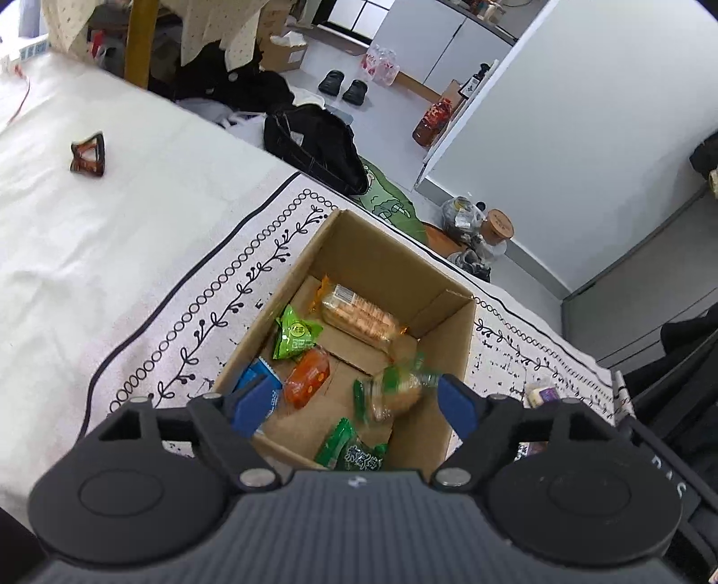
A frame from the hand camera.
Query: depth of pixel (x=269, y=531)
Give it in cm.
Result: Approximately 4.4 centimetres.
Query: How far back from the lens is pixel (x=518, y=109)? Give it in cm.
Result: Somewhere near 92.4 centimetres.
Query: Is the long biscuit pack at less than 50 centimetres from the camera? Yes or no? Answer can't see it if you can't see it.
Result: Yes.
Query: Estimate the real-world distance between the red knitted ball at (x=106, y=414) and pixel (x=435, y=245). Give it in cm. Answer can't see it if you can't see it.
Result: can't see it
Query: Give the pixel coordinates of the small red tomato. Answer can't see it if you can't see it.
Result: can't see it
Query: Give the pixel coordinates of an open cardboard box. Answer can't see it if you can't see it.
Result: (x=449, y=354)
